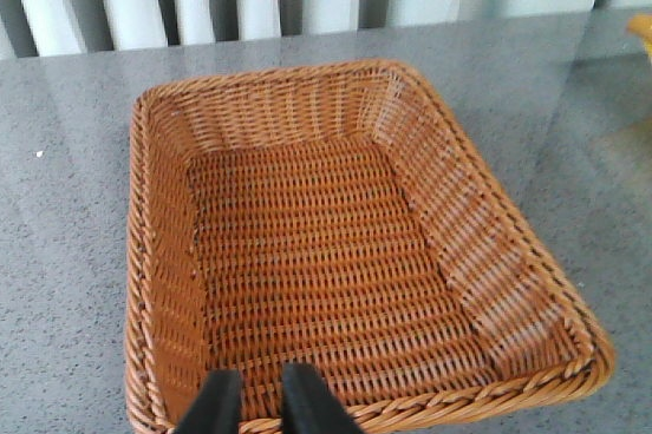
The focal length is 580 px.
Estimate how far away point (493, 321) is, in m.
0.355
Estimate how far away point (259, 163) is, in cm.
49.3
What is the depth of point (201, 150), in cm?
50.2
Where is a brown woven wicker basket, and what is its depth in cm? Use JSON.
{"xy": [323, 223], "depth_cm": 44.0}
